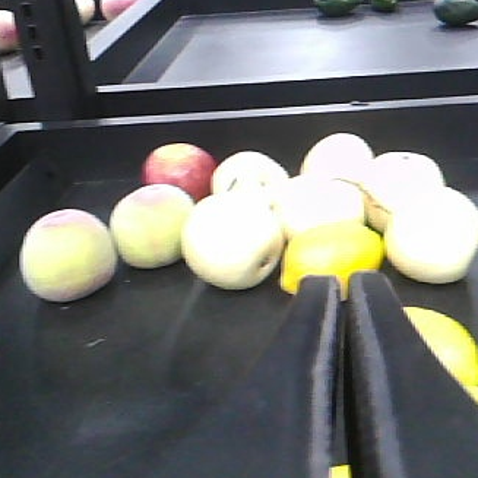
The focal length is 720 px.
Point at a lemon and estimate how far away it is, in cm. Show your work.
Location: (345, 249)
Opposite edges: (283, 254), (381, 262)
Size in the image = sqrt((381 - 283)^2 + (262 - 254)^2) = 98 px
True size: about 8.1 cm
Depth = focal length * true size / size in the image = 720 * 8.1 / 98 = 59.5 cm
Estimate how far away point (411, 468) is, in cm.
6.6
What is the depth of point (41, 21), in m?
0.82
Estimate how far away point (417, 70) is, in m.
0.92
